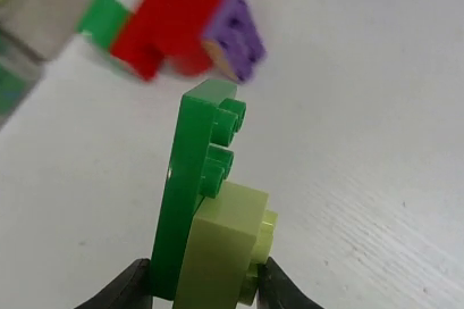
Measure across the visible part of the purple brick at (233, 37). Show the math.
True size ≈ 3.3 cm
Opposite edges: (206, 49), (256, 29)
Size in pixels = √((256 - 206)² + (49 - 29)²) = 54 px
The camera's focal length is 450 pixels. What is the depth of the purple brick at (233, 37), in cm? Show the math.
Depth = focal length · true size / size in pixels = 450 · 3.3 / 54 = 27.5 cm
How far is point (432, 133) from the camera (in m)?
0.295
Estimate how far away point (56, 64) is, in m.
0.343
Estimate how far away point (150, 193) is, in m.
0.321
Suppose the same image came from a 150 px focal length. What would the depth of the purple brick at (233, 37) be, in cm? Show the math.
Depth = focal length · true size / size in pixels = 150 · 3.3 / 54 = 9.2 cm
